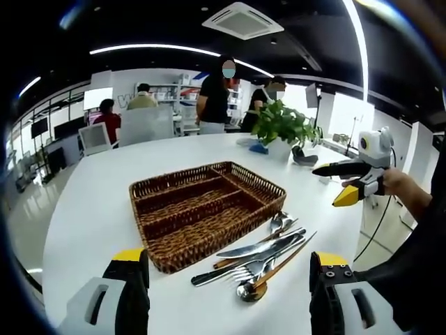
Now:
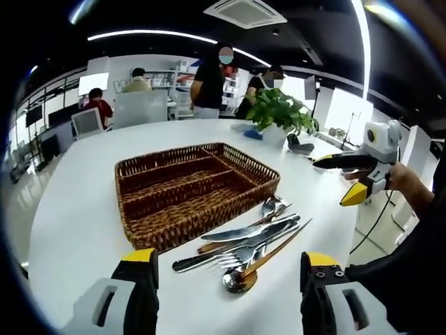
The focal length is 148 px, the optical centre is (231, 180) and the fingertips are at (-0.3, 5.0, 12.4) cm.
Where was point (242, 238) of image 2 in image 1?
[253, 253]
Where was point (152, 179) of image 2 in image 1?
[166, 200]
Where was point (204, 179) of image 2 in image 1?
[216, 200]
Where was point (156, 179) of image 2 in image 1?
[170, 200]
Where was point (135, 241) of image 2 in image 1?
[158, 261]
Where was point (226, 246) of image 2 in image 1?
[238, 261]
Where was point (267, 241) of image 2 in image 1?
[276, 254]
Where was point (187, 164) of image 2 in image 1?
[199, 185]
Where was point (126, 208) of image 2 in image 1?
[145, 230]
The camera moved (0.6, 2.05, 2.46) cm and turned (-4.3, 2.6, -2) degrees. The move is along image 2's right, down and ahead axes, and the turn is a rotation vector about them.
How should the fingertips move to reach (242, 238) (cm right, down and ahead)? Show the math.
Same point in image 1: (253, 253)
Lens distortion: small
Corrected for the turn = (253, 253) rotated by (4.3, -2.6, 2) degrees = (243, 240)
Parallax in y = 240 − 238 = 2 px, too small to triangulate
Depth by eye ≈ 22.8 cm
Right of the camera ≈ 1.9 cm
Down from the camera ≈ 9.5 cm
From the fingertips = (right, down, depth) − fingertips = (1.9, 9.5, 22.8) − (-0.3, 5.0, 12.4) = (2.2, 4.5, 10.4) cm
Between the fingers? no
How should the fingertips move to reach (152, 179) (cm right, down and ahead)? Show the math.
Same point in image 1: (166, 200)
Lens distortion: small
Corrected for the turn = (166, 200) rotated by (4.3, -2.6, 2) degrees = (158, 187)
Parallax in y = 187 − 179 = 8 px, too small to triangulate
Depth by eye ≈ 30.0 cm
Right of the camera ≈ -17.7 cm
Down from the camera ≈ -0.3 cm
From the fingertips = (right, down, depth) − fingertips = (-17.7, -0.3, 30.0) − (-0.3, 5.0, 12.4) = (-17.4, -5.3, 17.6) cm
Between the fingers? no
